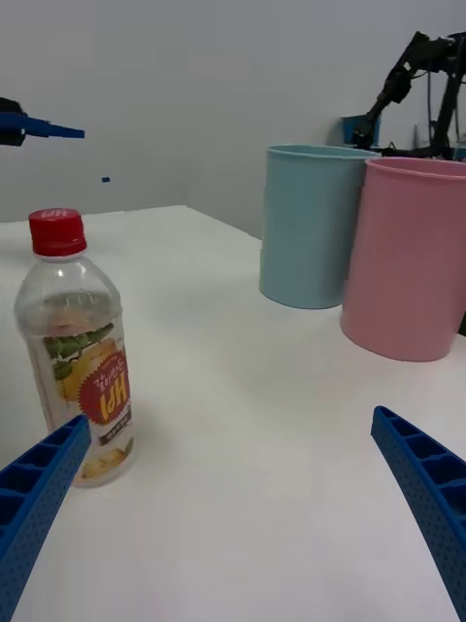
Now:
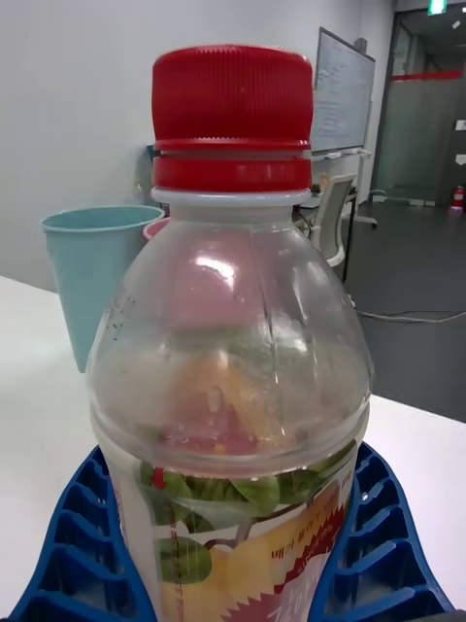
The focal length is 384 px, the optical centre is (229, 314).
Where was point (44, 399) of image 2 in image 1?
[230, 305]
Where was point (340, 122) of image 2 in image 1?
out of view
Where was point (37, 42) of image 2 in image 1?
[267, 6]
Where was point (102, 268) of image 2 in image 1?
[314, 194]
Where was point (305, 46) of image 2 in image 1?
out of view
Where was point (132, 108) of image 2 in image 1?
[338, 76]
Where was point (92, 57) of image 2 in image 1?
[312, 22]
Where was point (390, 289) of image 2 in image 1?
out of view
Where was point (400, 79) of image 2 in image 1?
out of view
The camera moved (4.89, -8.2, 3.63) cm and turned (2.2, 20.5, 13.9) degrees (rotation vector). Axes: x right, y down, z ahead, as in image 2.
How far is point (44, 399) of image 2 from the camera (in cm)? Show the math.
In image 1: (230, 305)
Lens distortion: small
Corrected for the turn = (230, 305) rotated by (-2.2, -20.5, -13.9) degrees = (87, 337)
Shift in y = 337 - 399 = -62 px
Pixels from centre = 337 - 314 = 23 px
Depth = (focal length * move down - pixels from centre * move ahead) / shift = (384 * (-8.2) - 23 * 3.63) / (-62) = (-3148.8 - 83.49) / (-62) = -3232.29 / (-62) = 52.1 cm
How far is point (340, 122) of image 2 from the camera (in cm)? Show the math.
In image 1: out of view, so can't triangulate
Depth ≈ 362.8 cm
